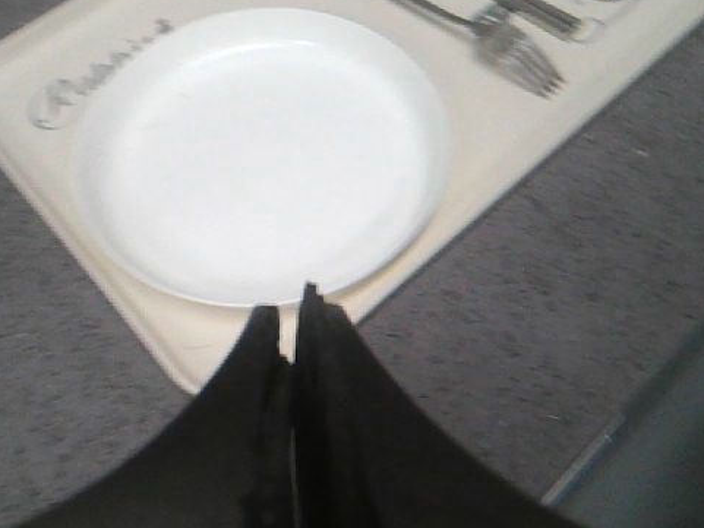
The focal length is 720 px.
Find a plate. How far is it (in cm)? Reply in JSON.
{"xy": [265, 155], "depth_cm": 36.7}
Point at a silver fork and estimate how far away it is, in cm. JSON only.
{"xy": [507, 48], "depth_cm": 37.7}
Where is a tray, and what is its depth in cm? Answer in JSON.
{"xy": [22, 92], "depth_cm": 41.2}
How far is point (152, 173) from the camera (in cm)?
36.8
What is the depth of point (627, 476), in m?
0.270
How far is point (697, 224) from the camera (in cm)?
32.6
